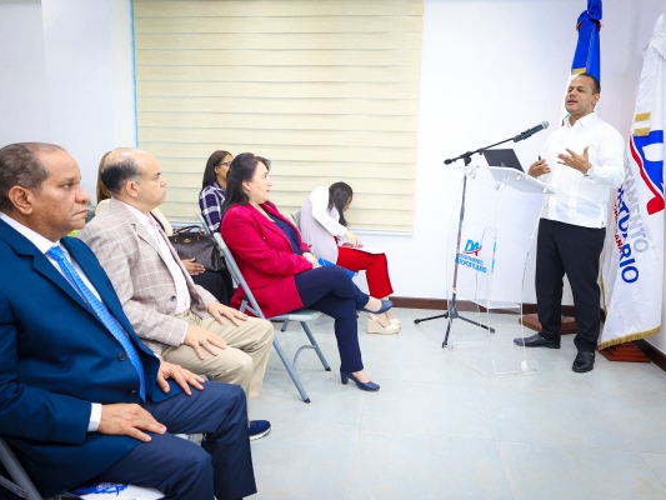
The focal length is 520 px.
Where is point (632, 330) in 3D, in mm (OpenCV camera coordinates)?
(1909, 513, 3293)

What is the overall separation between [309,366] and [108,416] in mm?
2016

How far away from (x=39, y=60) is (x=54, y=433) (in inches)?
178

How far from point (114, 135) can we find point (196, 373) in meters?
3.12

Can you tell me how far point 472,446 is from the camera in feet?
7.65

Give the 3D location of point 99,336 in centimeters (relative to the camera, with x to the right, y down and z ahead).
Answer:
(-59, 22, 133)

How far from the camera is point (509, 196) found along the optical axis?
4.14 m

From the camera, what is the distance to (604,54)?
157 inches

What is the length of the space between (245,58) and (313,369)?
8.76 feet

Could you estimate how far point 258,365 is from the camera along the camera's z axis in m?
2.26

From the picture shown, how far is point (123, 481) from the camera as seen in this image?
50.3 inches

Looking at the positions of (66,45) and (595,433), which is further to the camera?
(66,45)

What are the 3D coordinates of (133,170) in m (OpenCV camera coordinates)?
(-0.74, -0.30, 1.94)

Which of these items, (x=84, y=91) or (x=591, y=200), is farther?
(x=84, y=91)

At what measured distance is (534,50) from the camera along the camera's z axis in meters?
4.08

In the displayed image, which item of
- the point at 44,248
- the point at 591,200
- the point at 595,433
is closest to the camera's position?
the point at 44,248

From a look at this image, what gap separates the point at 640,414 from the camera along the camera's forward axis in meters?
2.66

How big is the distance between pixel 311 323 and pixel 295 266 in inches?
60.1

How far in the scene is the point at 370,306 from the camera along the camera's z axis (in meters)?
3.05

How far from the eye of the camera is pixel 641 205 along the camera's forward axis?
3269 millimetres

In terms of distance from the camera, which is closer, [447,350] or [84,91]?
[447,350]

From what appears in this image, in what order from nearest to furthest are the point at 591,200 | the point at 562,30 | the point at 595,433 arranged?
the point at 595,433 < the point at 591,200 < the point at 562,30

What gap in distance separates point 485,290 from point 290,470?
1.67 meters
